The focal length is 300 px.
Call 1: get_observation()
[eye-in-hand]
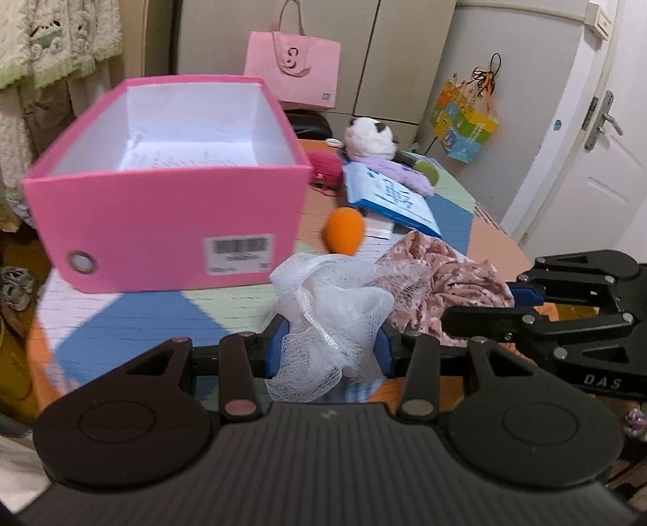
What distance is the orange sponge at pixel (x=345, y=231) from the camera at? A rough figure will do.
About 0.28 m
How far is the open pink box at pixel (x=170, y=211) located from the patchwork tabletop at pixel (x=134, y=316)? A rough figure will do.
About 0.09 m
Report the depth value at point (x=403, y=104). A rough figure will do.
About 1.19 m
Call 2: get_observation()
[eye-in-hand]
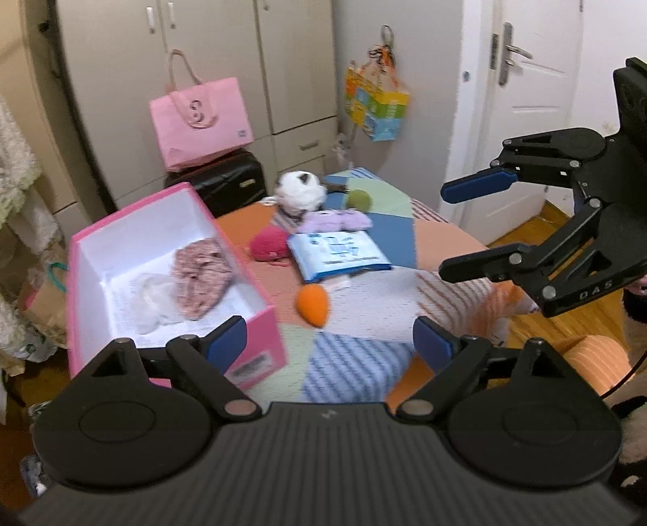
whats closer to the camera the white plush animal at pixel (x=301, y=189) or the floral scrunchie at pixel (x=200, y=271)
The floral scrunchie
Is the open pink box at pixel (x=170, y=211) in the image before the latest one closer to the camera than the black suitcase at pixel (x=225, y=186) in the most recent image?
Yes
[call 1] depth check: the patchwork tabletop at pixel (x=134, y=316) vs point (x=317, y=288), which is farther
The patchwork tabletop at pixel (x=134, y=316)
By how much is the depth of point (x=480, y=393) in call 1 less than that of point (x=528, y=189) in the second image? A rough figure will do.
1.21 m
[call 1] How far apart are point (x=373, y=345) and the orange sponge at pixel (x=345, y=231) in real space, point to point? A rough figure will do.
About 0.16 m
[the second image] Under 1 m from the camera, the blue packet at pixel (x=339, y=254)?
Yes
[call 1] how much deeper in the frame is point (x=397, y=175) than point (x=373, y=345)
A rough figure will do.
About 0.23 m
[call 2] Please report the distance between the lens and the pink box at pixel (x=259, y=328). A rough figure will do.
About 0.25 m
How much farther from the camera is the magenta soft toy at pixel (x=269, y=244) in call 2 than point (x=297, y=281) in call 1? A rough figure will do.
0.28 m
